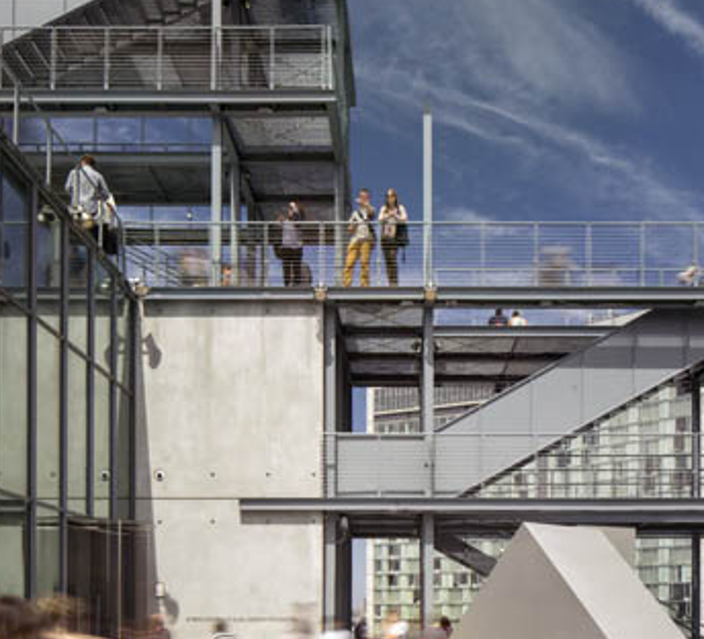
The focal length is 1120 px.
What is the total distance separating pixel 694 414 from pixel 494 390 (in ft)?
26.6

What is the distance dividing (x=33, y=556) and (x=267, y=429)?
6149 mm

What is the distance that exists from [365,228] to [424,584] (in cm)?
652

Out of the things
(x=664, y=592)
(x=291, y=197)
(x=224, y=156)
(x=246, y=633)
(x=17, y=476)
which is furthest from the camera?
(x=664, y=592)

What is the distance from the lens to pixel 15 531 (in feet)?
45.8

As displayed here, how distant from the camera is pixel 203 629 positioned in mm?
19485

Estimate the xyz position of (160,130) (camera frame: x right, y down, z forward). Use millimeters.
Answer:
(-4141, -4103, 24390)

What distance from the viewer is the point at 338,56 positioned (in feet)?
80.1

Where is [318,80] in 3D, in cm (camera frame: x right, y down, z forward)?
(-75, -534, 2515)

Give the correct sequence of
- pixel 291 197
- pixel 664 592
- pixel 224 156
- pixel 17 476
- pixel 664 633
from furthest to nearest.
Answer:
1. pixel 664 592
2. pixel 291 197
3. pixel 224 156
4. pixel 17 476
5. pixel 664 633

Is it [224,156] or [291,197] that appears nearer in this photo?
[224,156]

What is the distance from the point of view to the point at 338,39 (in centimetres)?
2490

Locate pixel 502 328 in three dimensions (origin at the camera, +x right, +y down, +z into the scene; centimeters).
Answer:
(301, 18, 2231)

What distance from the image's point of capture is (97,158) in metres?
24.9

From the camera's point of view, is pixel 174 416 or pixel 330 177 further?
pixel 330 177

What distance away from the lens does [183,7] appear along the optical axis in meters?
25.5

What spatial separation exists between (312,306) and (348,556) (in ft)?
23.2

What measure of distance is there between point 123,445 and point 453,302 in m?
6.39

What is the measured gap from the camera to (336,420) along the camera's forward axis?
21.5 metres

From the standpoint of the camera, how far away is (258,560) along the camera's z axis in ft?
64.2

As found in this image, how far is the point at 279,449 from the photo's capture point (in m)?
19.9

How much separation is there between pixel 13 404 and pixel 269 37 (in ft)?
43.5

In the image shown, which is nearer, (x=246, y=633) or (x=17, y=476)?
(x=17, y=476)
